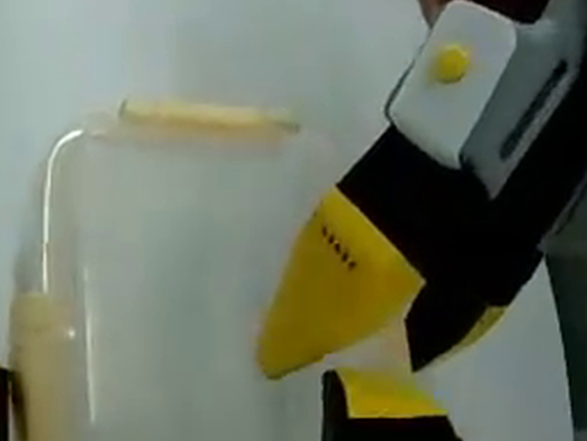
1. Give me the range from the camera to the spot at pixel column 468, row 136.
94 millimeters
2. Give me the range from the camera to the spot at pixel column 24, row 217.
177 millimeters
3. Give me the range from the camera to the spot at pixel column 218, row 251.
219 millimeters
